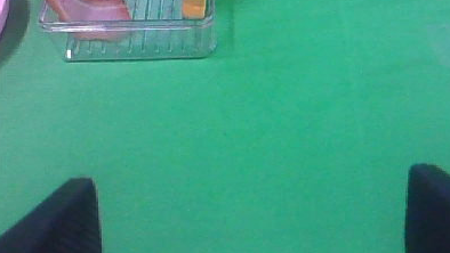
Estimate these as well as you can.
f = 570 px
- Sideways move to line up with the bacon strip at pixel [70, 3], please.
- 5.4 in left.
- Moving forward 10 in along where it's aimed, does the hand stay short of the bacon strip at pixel [70, 3]? Write 1 for yes and 0 for no.
- 1
